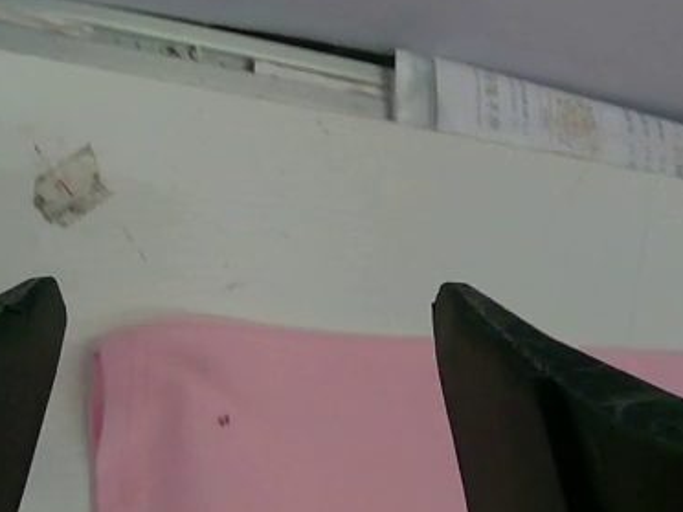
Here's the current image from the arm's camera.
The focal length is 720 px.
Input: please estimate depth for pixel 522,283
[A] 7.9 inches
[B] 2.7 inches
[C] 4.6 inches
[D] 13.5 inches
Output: D
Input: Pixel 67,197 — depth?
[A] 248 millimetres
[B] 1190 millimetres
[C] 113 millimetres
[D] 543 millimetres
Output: A
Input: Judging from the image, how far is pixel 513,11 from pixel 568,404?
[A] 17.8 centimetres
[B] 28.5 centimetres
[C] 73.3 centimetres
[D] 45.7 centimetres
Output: B
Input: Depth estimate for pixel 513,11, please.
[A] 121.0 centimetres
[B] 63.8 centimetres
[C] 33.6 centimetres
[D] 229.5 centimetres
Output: C
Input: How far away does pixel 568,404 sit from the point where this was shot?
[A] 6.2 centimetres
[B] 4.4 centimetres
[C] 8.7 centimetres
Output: C
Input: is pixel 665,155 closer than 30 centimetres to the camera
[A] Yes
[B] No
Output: B
